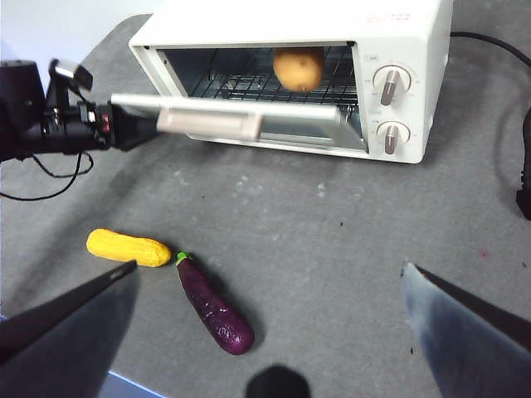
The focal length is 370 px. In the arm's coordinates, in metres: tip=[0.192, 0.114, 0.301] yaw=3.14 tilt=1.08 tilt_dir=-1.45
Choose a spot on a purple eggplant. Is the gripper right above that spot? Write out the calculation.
Purple eggplant: pixel (214, 309)
Where the gripper would land: below the image
Error right in the image ~ -0.121 m
Error up in the image ~ 0.104 m
Image right, in the arm's axes = (cos(yaw), sin(yaw)) = (cos(3.14), sin(3.14)) = (-1.000, 0.002)
Image up, in the arm's axes = (-sin(yaw), cos(yaw)) = (-0.002, -1.000)
Move = error right * image right + error up * image up = -0.121 * (-1.000, 0.002) + 0.104 * (-0.002, -1.000) = (0.121, -0.104) m
Target = tip + move = (0.192, 0.114) + (0.121, -0.104) = (0.313, 0.010) m
Distance to move = sqrt(0.121**2 + (-0.104)**2) = 0.160 m
Lined up (within 0.02 m)? 0.160 >= 0.02, so no
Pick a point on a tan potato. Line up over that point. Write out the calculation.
Tan potato: pixel (299, 68)
Where the gripper would land: below the image
Error right in the image ~ 0.004 m
Error up in the image ~ 0.315 m
Image right, in the arm's axes = (cos(yaw), sin(yaw)) = (cos(3.14), sin(3.14)) = (-1.000, 0.002)
Image up, in the arm's axes = (-sin(yaw), cos(yaw)) = (-0.002, -1.000)
Move = error right * image right + error up * image up = 0.004 * (-1.000, 0.002) + 0.315 * (-0.002, -1.000) = (-0.005, -0.315) m
Target = tip + move = (0.192, 0.114) + (-0.005, -0.315) = (0.187, -0.201) m
Distance to move = sqrt((-0.005)**2 + (-0.315)**2) = 0.315 m
Lined up before the move (within 0.02 m)? 0.315 >= 0.02, so no
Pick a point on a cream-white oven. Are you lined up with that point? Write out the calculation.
Cream-white oven: pixel (415, 50)
Where the gripper would land: below the image
Error right in the image ~ 0.114 m
Error up in the image ~ 0.259 m
Image right, in the arm's axes = (cos(yaw), sin(yaw)) = (cos(3.14), sin(3.14)) = (-1.000, 0.002)
Image up, in the arm's axes = (-sin(yaw), cos(yaw)) = (-0.002, -1.000)
Move = error right * image right + error up * image up = 0.114 * (-1.000, 0.002) + 0.259 * (-0.002, -1.000) = (-0.115, -0.259) m
Target = tip + move = (0.192, 0.114) + (-0.115, -0.259) = (0.077, -0.145) m
Distance to move = sqrt((-0.115)**2 + (-0.259)**2) = 0.283 m
Lined up (within 0.02 m)? 0.283 >= 0.02, so no
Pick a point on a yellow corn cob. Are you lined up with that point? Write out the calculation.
Yellow corn cob: pixel (129, 247)
Where the gripper would land: below the image
Error right in the image ~ -0.252 m
Error up in the image ~ 0.204 m
Image right, in the arm's axes = (cos(yaw), sin(yaw)) = (cos(3.14), sin(3.14)) = (-1.000, 0.002)
Image up, in the arm's axes = (-sin(yaw), cos(yaw)) = (-0.002, -1.000)
Move = error right * image right + error up * image up = -0.252 * (-1.000, 0.002) + 0.204 * (-0.002, -1.000) = (0.252, -0.205) m
Target = tip + move = (0.192, 0.114) + (0.252, -0.205) = (0.444, -0.091) m
Distance to move = sqrt(0.252**2 + (-0.205)**2) = 0.325 m
Lined up (within 0.02 m)? 0.325 >= 0.02, so no
